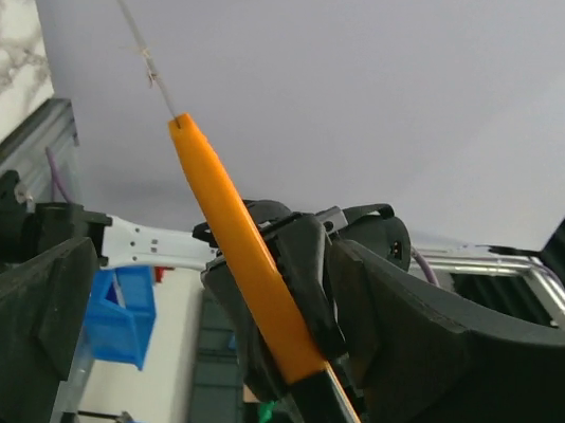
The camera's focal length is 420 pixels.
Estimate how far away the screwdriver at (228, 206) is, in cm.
13.3
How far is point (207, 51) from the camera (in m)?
0.658
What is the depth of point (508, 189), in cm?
78.9
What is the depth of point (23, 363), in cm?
10.0
